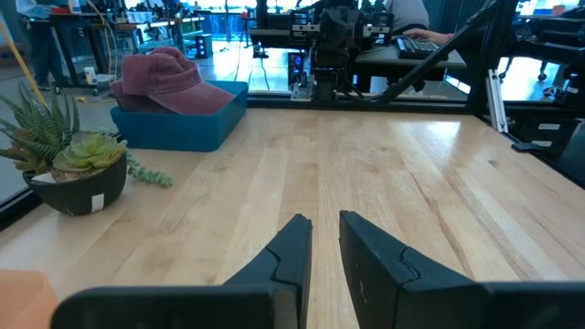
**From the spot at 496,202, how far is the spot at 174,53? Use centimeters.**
58.4cm

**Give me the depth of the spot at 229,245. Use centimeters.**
31.0cm

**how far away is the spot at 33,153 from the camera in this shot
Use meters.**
0.318m

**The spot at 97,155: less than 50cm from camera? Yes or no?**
Yes

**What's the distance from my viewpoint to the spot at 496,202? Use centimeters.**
38.3cm

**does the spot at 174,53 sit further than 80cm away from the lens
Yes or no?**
No

